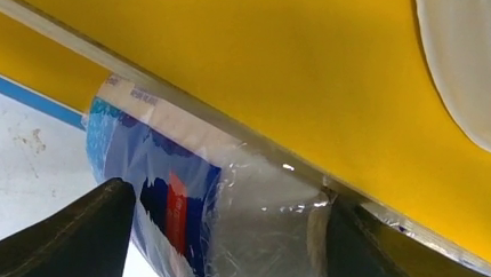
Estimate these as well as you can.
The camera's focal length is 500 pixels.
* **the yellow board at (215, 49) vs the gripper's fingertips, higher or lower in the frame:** higher
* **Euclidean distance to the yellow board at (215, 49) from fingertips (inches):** 3
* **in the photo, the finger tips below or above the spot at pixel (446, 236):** above
